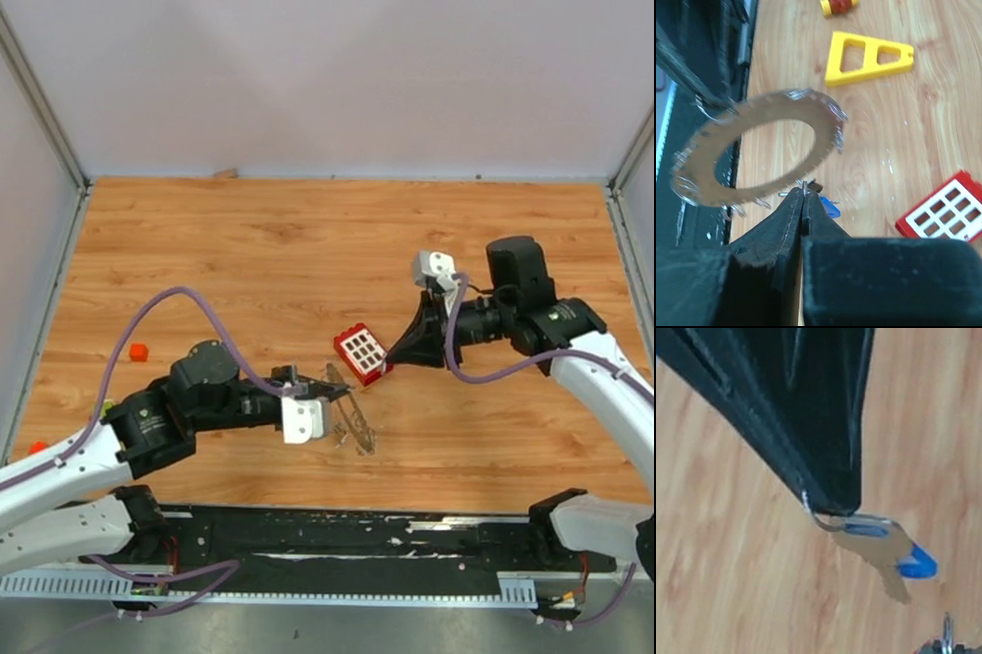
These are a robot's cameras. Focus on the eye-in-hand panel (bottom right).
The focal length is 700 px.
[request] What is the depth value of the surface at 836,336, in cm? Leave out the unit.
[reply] 21.2
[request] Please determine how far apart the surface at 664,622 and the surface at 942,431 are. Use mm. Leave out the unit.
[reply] 303
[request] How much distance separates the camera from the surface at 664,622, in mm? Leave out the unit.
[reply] 639
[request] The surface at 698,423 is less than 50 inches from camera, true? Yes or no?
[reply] Yes
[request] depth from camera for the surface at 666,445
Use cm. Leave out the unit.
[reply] 78.5
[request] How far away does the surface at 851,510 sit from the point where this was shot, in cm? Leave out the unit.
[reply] 20.3
